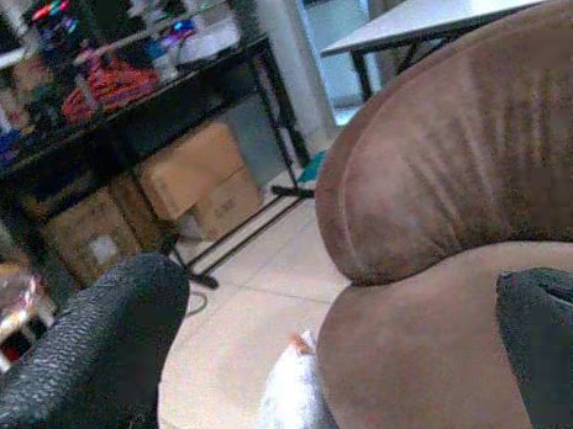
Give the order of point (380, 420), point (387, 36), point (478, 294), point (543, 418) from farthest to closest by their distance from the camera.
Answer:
point (387, 36) → point (478, 294) → point (380, 420) → point (543, 418)

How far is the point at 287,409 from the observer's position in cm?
78.4

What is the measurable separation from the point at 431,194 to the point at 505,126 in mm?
166

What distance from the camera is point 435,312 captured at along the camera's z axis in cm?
77.9

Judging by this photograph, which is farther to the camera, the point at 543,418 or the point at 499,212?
the point at 499,212

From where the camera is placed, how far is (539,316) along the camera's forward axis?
0.275 feet

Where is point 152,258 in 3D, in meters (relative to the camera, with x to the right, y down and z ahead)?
(-0.025, 0.008, 0.095)

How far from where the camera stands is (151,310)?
0.082 m

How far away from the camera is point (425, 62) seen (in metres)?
0.944

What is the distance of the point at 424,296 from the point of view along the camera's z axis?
0.836 m

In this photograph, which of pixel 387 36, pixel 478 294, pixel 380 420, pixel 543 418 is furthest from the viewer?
pixel 387 36

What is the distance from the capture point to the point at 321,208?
923 mm

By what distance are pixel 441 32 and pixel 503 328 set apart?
1082 mm

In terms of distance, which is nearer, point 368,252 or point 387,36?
point 368,252

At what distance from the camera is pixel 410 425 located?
63.5 cm

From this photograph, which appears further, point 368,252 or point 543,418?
point 368,252

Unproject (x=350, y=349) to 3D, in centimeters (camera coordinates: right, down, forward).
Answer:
(10.3, 21.9, 80.0)

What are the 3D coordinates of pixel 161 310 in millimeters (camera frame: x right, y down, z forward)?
(-21, 16, 85)

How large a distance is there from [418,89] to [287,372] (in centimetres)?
55.7

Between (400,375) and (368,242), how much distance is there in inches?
10.60

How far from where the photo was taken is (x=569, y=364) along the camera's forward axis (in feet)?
0.245

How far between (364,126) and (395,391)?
46.8cm

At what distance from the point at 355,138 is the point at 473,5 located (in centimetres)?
46.9
